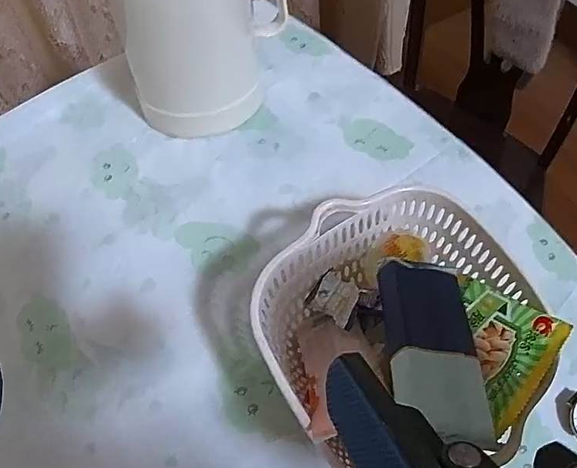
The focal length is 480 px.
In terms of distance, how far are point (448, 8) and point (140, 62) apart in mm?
1810

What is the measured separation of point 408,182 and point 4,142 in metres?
0.40

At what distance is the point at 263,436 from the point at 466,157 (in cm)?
30.0

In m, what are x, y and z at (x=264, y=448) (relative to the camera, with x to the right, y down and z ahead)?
(-0.010, 0.139, 0.289)

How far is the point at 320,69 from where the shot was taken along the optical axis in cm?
48.6

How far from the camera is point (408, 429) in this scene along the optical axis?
0.284ft

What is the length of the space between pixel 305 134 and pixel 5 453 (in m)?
0.37

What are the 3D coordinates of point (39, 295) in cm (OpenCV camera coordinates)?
(-19.7, 5.1, 34.2)

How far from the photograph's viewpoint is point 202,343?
327mm

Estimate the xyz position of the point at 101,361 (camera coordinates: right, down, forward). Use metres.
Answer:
(-0.132, 0.094, 0.316)

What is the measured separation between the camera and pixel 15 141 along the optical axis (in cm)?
42.8

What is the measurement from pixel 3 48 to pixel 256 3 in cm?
58.1

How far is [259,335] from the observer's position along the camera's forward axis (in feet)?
0.83

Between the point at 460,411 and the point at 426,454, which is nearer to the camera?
the point at 426,454

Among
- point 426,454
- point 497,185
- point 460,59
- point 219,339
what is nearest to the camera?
point 426,454

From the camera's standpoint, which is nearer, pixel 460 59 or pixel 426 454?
pixel 426 454

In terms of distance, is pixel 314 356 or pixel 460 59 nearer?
pixel 314 356

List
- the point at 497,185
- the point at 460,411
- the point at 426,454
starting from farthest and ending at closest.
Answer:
the point at 497,185 > the point at 460,411 > the point at 426,454

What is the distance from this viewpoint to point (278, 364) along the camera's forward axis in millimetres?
246

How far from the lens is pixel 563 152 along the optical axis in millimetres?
1434

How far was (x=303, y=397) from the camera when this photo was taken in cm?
25.0

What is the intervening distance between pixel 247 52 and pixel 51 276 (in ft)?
0.84

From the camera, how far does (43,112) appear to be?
44.2cm
